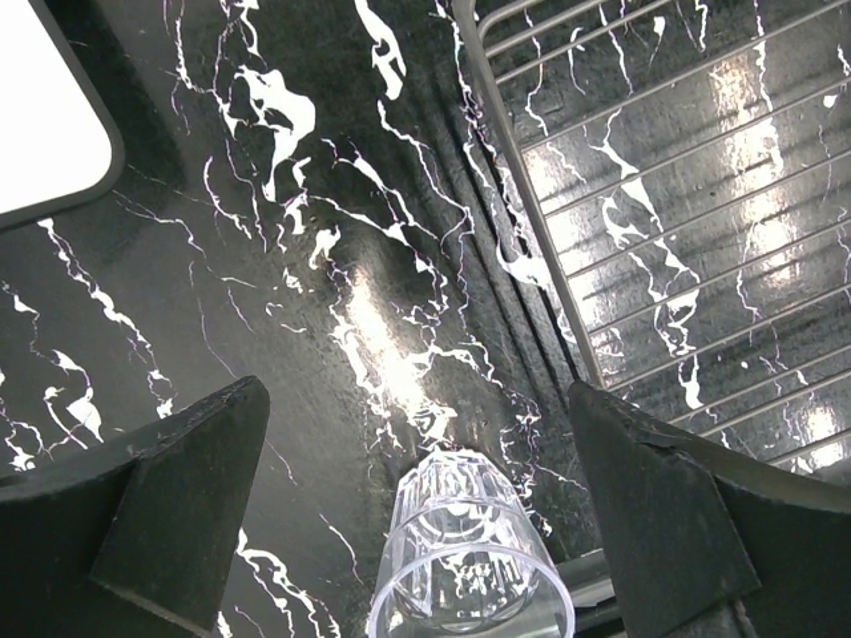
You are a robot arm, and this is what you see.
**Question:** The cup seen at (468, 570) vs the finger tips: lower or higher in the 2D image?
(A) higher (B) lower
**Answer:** B

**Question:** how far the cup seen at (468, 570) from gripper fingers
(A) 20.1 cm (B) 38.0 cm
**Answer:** A

